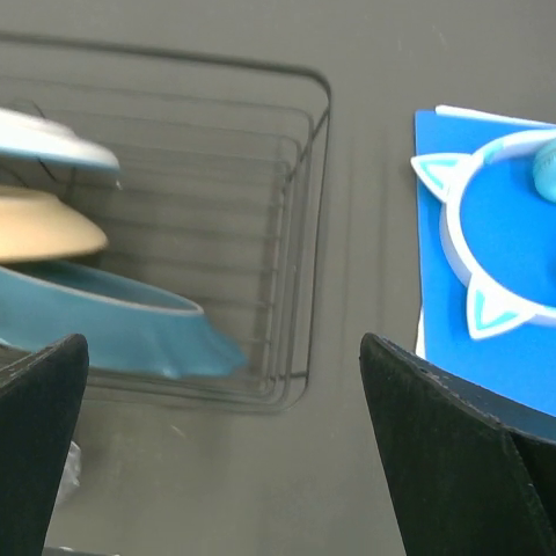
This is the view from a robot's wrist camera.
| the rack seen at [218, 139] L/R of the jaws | Left. |
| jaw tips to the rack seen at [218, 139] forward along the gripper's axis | 311 mm. |
